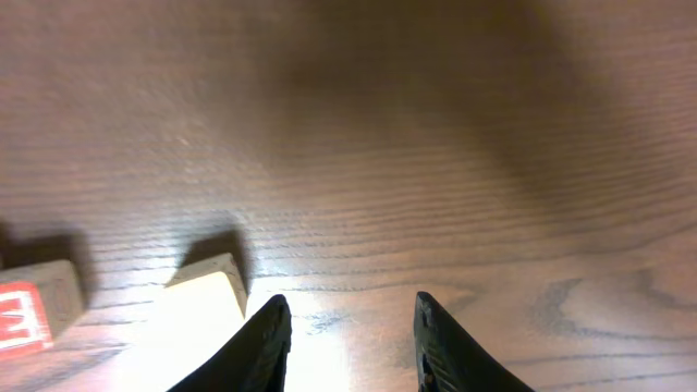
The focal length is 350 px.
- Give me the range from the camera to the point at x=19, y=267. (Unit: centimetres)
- Roughly 16.5 centimeters from the viewpoint.
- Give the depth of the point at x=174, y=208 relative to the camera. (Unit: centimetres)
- Its depth is about 17.7 centimeters.
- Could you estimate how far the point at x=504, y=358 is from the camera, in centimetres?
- I'd say 22.8 centimeters.
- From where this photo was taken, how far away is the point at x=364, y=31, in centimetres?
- Roughly 18.6 centimeters from the viewpoint.
